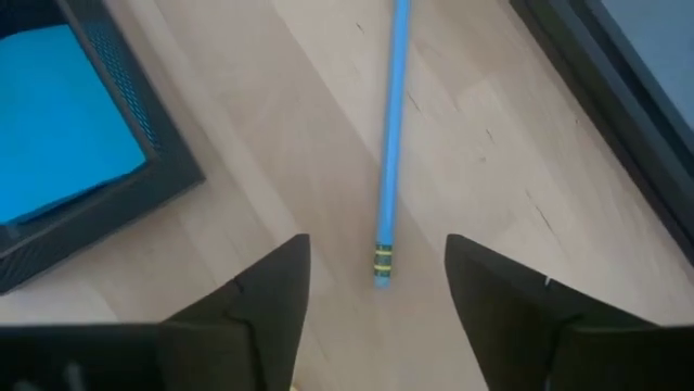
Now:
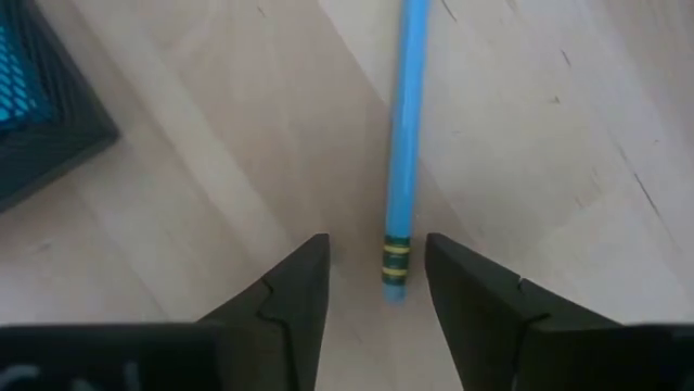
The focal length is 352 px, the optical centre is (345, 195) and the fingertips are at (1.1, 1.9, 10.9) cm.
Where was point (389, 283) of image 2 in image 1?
[378, 276]
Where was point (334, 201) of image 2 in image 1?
[342, 223]
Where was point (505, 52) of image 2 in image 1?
[451, 131]
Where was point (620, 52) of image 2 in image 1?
[520, 133]
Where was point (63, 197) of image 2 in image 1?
[167, 218]
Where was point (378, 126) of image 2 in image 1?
[373, 176]
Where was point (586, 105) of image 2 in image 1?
[502, 163]
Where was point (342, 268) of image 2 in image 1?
[347, 266]
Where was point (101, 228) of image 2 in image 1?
[189, 239]
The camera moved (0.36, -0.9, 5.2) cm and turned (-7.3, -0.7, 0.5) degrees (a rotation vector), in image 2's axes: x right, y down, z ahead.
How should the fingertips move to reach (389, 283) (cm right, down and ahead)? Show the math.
Match in image 1: (378, 276)
Lens distortion: small
Without the rotation = (378, 276) rotated by (7.3, 0.7, -0.5) degrees = (382, 230)
Parallax in y = 230 − 283 = -53 px
Pixels from centre = 230 − 195 = 35 px
Depth = (focal length × move down − pixels from centre × move ahead) ÷ parallax = (352 × (-0.9) − 35 × 5.2) ÷ (-53) = (-316.8 − 182) ÷ (-53) = -498.8 ÷ (-53) = 9.4 cm
Right of the camera = (x − centre x) × depth ÷ focal length = (389 − 345) × 9.4 ÷ 352 = 1.2 cm
Down from the camera = (y − centre y) × depth ÷ focal length = (283 − 195) × 9.4 ÷ 352 = 2.4 cm
Offset = (right, down, depth) − fingertips = (1.2, 2.4, 9.4) − (1.1, 1.9, 10.9) = (0.1, 0.5, -1.5) cm
Would closing now pinch that exact spot? yes
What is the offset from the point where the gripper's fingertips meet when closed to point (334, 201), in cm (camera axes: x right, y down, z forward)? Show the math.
Match in image 1: (342, 223)
Lens distortion: small
Without the rotation = (342, 223) rotated by (7.3, 0.7, -0.5) degrees = (346, 178)
Parallax in y = 178 − 201 = -23 px
Pixels from centre = 178 − 195 = -17 px
Depth = (focal length × move down − pixels from centre × move ahead) ÷ parallax = (352 × (-0.9) − (-17) × 5.2) ÷ (-23) = (-316.8 − (-88.4)) ÷ (-23) = -228.4 ÷ (-23) = 9.9 cm
Right of the camera = (x − centre x) × depth ÷ focal length = (334 − 345) × 9.9 ÷ 352 = -0.3 cm
Down from the camera = (y − centre y) × depth ÷ focal length = (201 − 195) × 9.9 ÷ 352 = 0.2 cm
Offset = (right, down, depth) − fingertips = (-0.3, 0.2, 9.9) − (1.1, 1.9, 10.9) = (-1.4, -1.7, -1.0) cm
Would closing now pinch that exact spot? no
